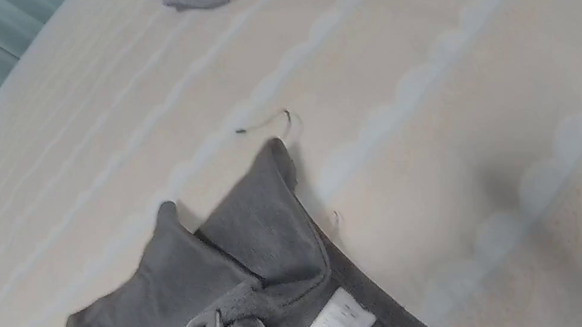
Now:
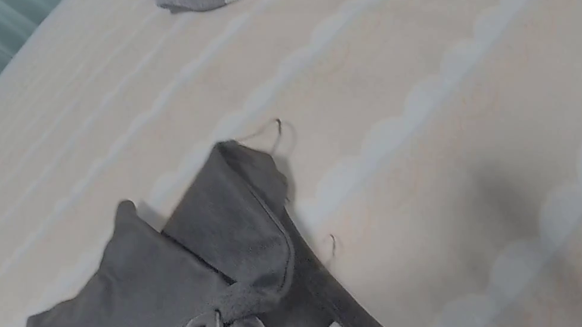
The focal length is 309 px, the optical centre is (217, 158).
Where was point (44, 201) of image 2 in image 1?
[65, 196]
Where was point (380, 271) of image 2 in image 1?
[378, 241]
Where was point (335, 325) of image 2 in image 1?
[341, 290]
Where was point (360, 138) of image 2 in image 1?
[357, 123]
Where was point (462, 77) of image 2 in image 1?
[449, 65]
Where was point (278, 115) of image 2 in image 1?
[285, 106]
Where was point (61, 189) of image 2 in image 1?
[81, 183]
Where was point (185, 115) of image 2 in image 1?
[196, 108]
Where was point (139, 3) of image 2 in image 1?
[144, 1]
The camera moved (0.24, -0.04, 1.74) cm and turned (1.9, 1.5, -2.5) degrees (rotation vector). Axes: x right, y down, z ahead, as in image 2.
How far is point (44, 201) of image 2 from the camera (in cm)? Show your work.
Match in image 1: (65, 196)
Lens distortion: too large to triangulate
Depth by eye: about 29.2 cm
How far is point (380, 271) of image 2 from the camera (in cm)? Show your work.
Match in image 1: (378, 241)
Lens distortion: too large to triangulate
Depth by eye: about 10.8 cm
